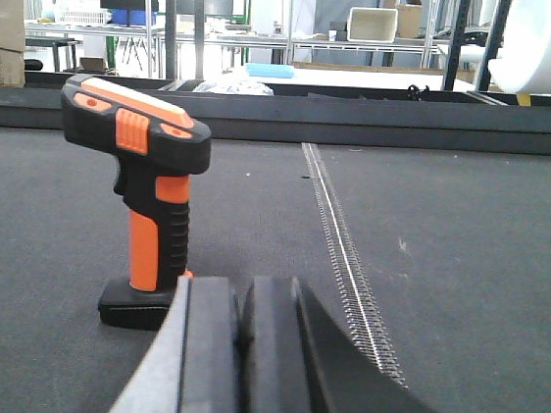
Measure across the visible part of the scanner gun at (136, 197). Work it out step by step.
True size: about 17.7 cm
Endpoints: (136, 91), (136, 328)
Size in the image = 328 - 91 = 237 px
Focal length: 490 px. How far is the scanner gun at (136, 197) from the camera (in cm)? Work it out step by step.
Depth = focal length * true size / size in the image = 490 * 17.7 / 237 = 36.6 cm
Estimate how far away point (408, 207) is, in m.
0.636
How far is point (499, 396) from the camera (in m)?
0.322
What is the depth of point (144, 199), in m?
0.347
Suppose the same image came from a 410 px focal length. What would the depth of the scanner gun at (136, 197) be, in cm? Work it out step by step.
Depth = focal length * true size / size in the image = 410 * 17.7 / 237 = 30.6 cm
